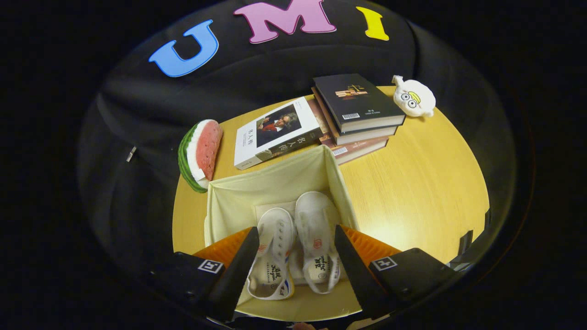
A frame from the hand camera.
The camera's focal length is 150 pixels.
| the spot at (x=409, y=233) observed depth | 24.1 cm |
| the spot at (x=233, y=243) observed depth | 10.6 cm |
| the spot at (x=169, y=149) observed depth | 61.6 cm |
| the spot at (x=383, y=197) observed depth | 30.2 cm |
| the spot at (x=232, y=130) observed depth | 55.1 cm |
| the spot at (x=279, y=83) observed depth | 53.7 cm |
